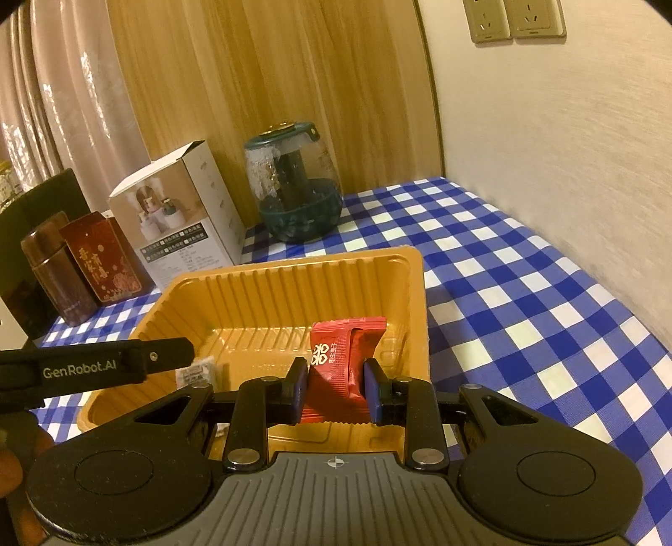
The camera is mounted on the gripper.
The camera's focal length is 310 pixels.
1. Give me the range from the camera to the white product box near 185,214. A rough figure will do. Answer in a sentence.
The white product box near 185,214 lies at roughly 0.37 m from the camera.
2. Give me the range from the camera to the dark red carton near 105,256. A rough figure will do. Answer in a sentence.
The dark red carton near 105,256 lies at roughly 0.41 m from the camera.
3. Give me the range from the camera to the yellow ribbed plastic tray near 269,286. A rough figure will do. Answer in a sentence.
The yellow ribbed plastic tray near 269,286 lies at roughly 0.31 m from the camera.
